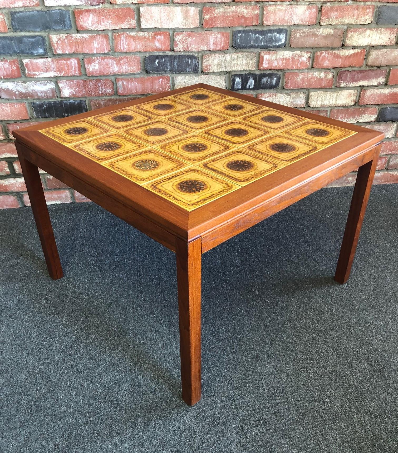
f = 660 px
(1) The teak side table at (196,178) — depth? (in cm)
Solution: 163.2cm
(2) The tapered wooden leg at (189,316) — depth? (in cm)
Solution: 159.6cm
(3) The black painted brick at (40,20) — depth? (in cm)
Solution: 218.8cm
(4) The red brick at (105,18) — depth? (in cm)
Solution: 221.9cm
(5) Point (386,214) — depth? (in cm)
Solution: 251.8cm
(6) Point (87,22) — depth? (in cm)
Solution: 221.6cm
